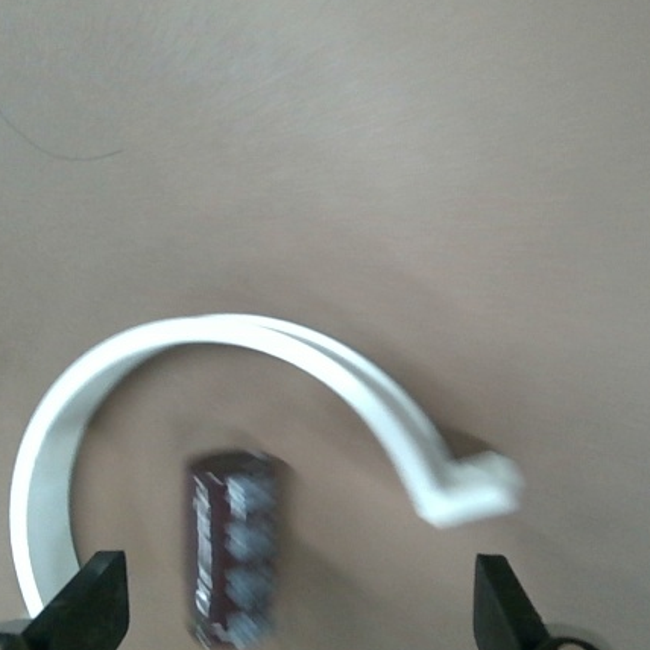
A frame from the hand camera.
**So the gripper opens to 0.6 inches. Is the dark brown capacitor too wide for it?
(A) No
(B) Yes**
(B)

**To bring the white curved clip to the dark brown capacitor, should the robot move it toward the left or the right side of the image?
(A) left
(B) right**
(A)

